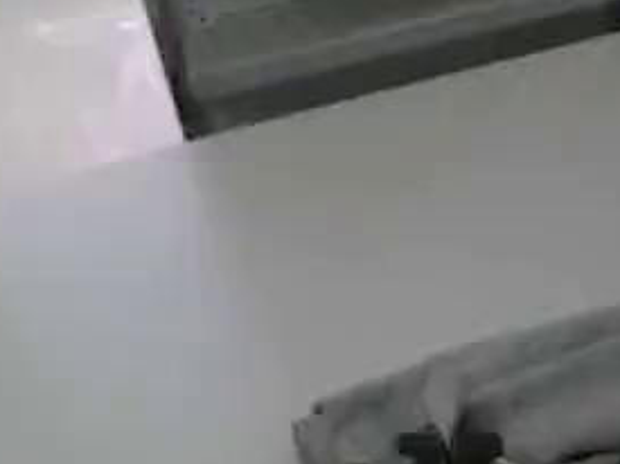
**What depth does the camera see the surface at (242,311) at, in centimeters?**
33.0 cm.

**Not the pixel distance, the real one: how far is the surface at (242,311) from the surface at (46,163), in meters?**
1.481 m.

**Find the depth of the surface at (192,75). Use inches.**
43.2 in.

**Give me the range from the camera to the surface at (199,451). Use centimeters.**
25.2 cm.

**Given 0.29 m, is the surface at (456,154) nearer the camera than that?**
No.

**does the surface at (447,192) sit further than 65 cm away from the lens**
No.

